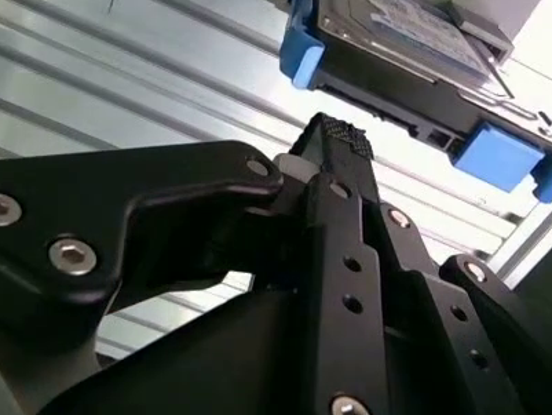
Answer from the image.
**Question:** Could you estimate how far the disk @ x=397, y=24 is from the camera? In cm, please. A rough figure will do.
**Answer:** 23 cm.

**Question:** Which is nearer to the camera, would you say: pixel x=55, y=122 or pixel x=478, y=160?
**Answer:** Pixel x=478, y=160.

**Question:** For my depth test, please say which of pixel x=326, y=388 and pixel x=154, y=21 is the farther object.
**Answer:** Pixel x=154, y=21.

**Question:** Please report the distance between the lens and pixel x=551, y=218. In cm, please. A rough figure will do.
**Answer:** 40 cm.

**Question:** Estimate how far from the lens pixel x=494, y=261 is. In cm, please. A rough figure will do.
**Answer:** 43 cm.

